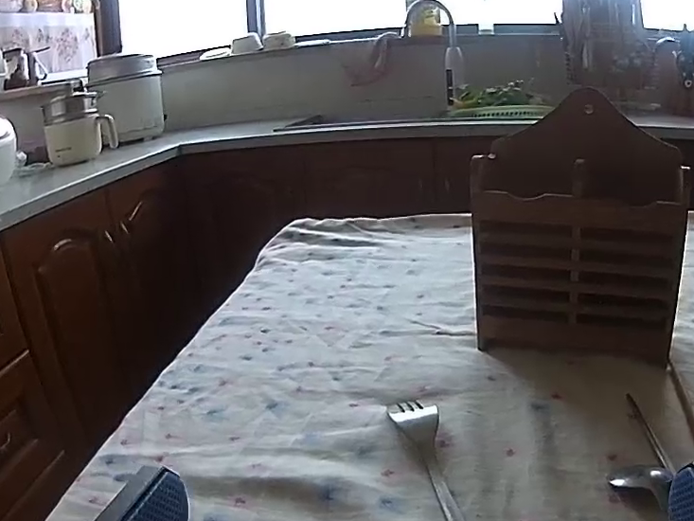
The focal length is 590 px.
Input: Does dragging the slatted wooden utensil holder at (581, 200) leftward take it away from the middle of the image?
Output: No.
Input: Would the NumPy slice img[:, :img.shape[1] // 2] include the slatted wooden utensil holder at (581, 200)?
Output: No.
